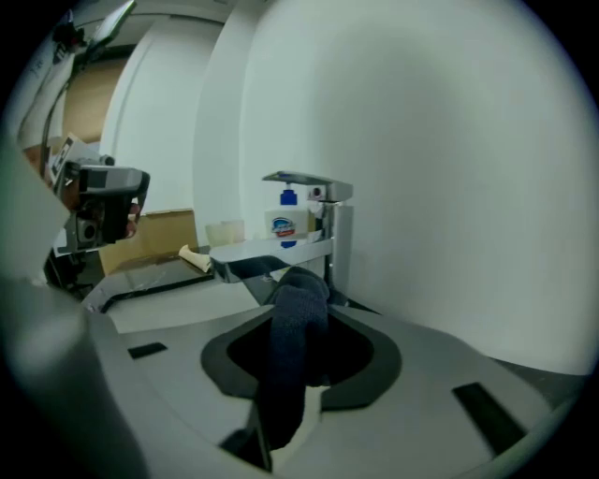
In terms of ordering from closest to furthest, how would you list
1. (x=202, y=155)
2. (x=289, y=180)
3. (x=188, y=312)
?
1. (x=289, y=180)
2. (x=188, y=312)
3. (x=202, y=155)

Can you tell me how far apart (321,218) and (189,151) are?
977 mm

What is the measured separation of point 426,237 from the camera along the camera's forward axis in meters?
0.14

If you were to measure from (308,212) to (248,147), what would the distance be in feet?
1.61

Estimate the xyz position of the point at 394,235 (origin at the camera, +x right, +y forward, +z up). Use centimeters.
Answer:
(12.5, 16.8, 0.1)

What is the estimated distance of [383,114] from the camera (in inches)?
5.52

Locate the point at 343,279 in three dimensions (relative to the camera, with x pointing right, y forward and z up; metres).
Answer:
(0.056, 0.176, -0.057)

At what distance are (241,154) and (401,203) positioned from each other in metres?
0.62

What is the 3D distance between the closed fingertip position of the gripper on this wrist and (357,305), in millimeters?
142

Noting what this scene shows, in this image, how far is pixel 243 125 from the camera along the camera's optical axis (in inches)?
19.42

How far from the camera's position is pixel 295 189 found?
12.20 inches

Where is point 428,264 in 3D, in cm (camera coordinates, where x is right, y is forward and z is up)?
(15.7, 13.7, -3.5)

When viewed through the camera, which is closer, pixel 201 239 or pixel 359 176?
pixel 359 176

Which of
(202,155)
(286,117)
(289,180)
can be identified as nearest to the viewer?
(289,180)

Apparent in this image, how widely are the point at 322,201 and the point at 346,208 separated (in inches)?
1.18

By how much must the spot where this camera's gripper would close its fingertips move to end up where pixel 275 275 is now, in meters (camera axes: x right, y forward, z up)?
(-0.042, 0.158, -0.023)

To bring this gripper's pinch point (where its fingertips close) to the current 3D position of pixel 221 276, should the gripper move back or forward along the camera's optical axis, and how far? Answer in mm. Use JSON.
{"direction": "back", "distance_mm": 21}

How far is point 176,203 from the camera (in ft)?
2.19

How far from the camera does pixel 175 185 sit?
0.64m

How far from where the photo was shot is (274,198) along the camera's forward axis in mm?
381

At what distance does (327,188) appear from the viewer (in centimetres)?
13.8

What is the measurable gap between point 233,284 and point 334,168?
0.31 metres

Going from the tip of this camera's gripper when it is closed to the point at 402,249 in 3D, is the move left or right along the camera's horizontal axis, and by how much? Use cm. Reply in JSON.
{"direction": "right", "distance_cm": 14.1}

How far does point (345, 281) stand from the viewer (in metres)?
0.18

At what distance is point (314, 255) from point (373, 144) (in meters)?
0.17

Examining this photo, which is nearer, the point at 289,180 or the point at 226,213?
the point at 289,180
